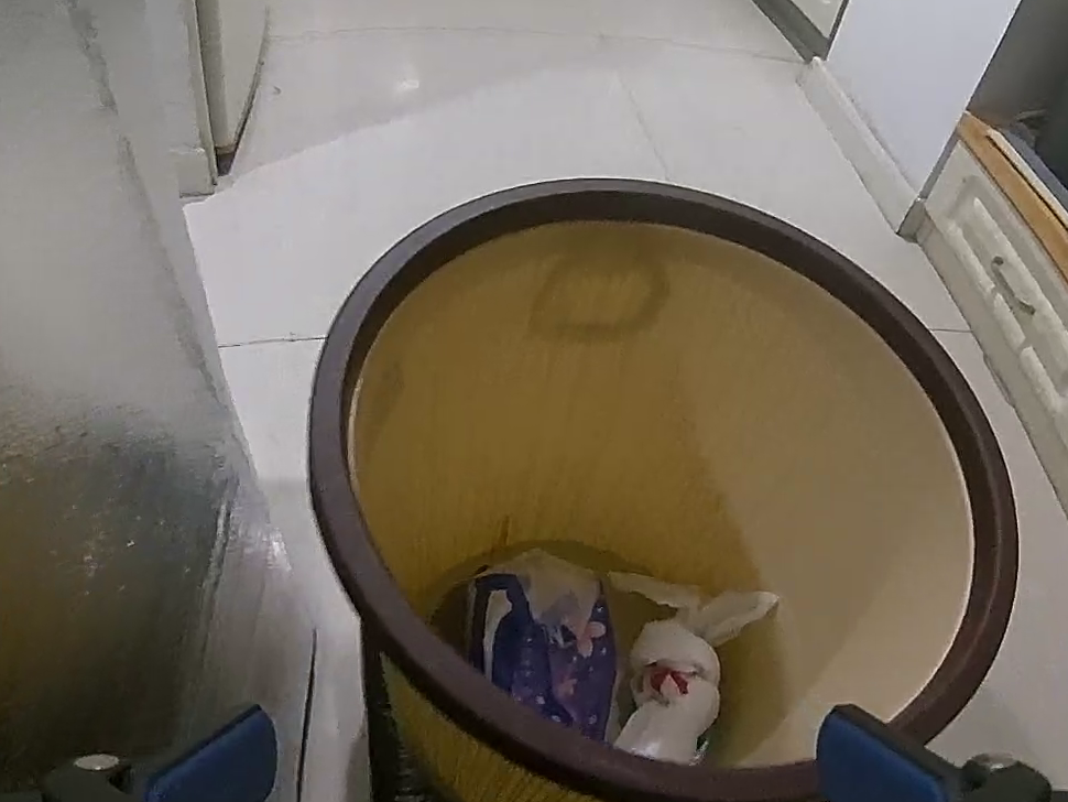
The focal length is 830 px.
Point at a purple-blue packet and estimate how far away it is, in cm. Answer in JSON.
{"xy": [538, 614], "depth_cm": 40.4}
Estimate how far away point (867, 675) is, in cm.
31.2
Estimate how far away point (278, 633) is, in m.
0.568
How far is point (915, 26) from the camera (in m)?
1.057
